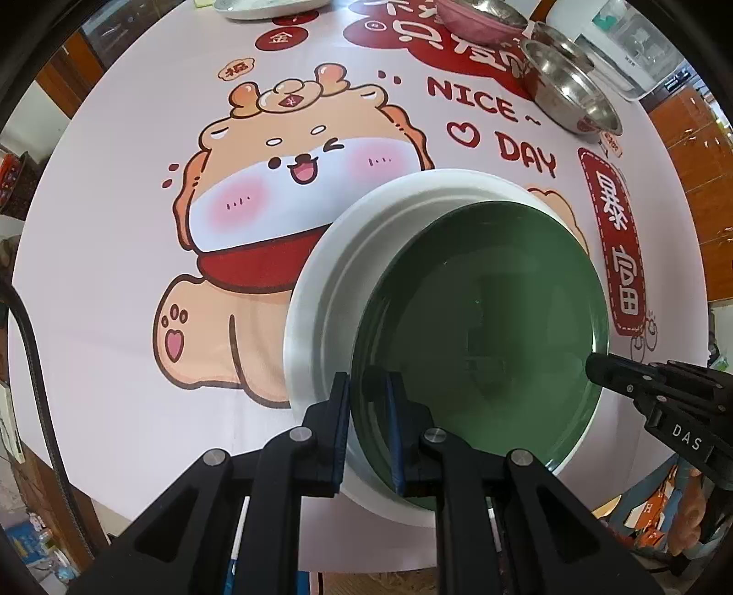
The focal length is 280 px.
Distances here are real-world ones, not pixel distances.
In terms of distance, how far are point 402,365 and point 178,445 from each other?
15.0 cm

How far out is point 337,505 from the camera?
145 mm

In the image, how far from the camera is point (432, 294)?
0.454 ft

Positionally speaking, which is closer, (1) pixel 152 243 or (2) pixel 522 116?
(1) pixel 152 243

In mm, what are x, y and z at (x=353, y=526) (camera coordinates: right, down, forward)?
(-7, 141, 145)

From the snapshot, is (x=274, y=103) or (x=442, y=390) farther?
(x=274, y=103)

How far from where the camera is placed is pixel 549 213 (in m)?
0.162

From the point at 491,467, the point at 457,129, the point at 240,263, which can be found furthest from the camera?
the point at 457,129

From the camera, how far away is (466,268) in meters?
0.141

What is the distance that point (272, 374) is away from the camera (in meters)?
0.150

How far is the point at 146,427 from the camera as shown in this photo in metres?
0.135

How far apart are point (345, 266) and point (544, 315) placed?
0.411 ft

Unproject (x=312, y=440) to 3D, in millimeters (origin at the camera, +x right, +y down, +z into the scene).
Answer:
(-15, 38, 75)

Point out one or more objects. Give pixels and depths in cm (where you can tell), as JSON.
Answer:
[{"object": "pink cartoon-printed tablecloth", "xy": [115, 229]}, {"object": "glossy dark green round plate", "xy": [481, 321], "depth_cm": 14.4}, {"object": "wider white round plate", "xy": [330, 274], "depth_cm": 14.0}, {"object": "stainless steel bowl", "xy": [567, 87]}]

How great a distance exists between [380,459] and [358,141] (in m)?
0.196

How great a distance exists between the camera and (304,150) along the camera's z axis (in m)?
0.166

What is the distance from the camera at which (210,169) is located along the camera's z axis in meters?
0.158

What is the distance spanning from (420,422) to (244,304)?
116mm
